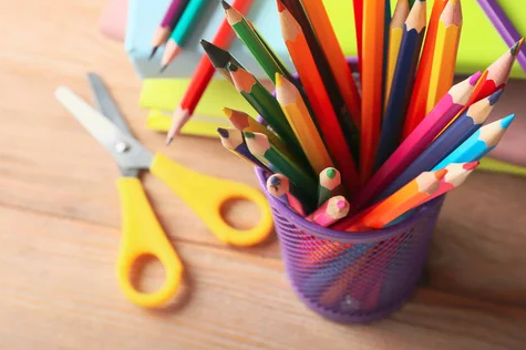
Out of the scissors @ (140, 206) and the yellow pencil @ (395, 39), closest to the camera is the yellow pencil.
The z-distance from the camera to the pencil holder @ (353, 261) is 476 millimetres.
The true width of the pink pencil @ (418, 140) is 8 millimetres.
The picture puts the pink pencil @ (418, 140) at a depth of 413 millimetres.
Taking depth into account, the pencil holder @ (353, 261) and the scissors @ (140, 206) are 152 millimetres apart.
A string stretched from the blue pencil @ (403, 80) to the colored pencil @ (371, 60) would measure 16 millimetres.
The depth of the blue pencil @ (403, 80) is 423 millimetres.
